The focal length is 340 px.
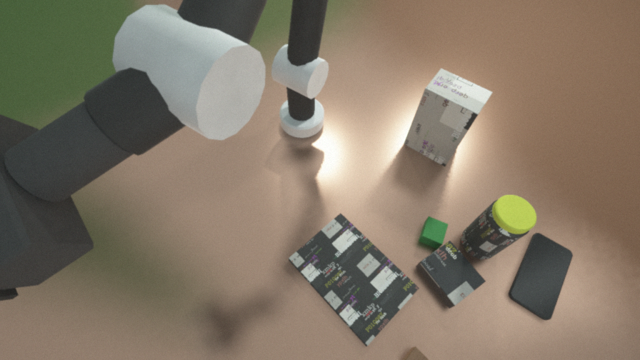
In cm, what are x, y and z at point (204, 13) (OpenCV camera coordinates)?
(-8.1, -11.7, 23.8)

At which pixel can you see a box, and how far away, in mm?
(445,116), 610 mm

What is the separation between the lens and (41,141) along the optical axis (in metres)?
0.231

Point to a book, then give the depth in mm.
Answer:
(353,278), 574 mm

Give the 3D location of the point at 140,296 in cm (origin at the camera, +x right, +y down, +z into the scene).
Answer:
(-29.9, 19.5, 56.3)

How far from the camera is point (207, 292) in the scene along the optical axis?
0.569m

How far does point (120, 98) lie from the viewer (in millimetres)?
229

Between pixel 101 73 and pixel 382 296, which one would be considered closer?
pixel 382 296

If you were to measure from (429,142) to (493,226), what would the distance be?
0.741ft

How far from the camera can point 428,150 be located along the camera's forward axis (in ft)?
2.297

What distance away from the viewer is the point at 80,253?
0.850 ft

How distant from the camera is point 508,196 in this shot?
519 millimetres

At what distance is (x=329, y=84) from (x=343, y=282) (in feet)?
1.561

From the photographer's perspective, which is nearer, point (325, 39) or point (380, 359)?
point (380, 359)

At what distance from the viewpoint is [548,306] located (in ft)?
1.842

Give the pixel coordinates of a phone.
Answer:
[541,276]

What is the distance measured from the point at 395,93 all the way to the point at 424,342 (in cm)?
53.9

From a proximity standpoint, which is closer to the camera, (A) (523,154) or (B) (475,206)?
(B) (475,206)

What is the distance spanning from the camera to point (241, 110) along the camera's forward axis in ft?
0.871

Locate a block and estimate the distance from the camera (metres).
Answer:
(433,232), 0.603 metres

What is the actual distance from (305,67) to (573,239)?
588mm
